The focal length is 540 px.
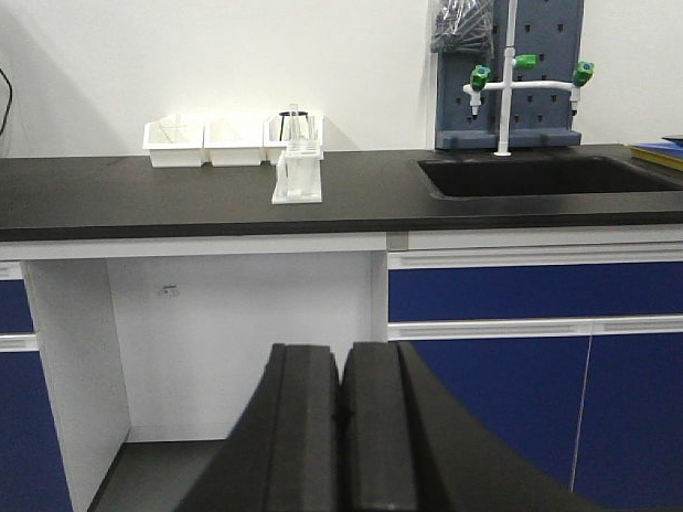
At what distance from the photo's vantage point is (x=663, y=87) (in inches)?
64.76

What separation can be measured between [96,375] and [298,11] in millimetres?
1094

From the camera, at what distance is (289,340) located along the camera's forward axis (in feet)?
4.702

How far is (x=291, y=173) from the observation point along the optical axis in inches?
42.28

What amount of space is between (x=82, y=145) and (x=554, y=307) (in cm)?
139.2

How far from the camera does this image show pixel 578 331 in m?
1.059

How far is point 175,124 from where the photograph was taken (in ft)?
5.278

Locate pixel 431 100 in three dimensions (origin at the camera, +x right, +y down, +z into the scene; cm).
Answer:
(26.9, -46.2, 162.1)

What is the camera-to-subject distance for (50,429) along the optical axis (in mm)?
1104

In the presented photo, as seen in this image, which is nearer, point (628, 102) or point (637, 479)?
point (637, 479)

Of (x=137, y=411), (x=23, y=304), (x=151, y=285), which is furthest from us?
(x=137, y=411)

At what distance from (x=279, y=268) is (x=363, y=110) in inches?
23.06

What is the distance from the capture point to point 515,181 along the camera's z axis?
1475 millimetres

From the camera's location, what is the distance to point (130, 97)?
5.254ft

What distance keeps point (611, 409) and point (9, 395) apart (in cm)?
118.0

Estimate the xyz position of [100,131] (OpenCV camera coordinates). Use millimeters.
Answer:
(-719, -372, 1633)

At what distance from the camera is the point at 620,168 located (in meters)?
1.375

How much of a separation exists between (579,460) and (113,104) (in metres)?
1.518

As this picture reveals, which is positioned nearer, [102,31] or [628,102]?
[102,31]

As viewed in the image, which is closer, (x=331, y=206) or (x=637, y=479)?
(x=331, y=206)

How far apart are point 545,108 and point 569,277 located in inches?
30.57

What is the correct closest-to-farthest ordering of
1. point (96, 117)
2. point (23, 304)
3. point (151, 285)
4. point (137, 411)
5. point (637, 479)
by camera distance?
point (23, 304) → point (637, 479) → point (151, 285) → point (137, 411) → point (96, 117)

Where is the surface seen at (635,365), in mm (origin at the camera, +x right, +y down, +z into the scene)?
(568, 212, 1083)
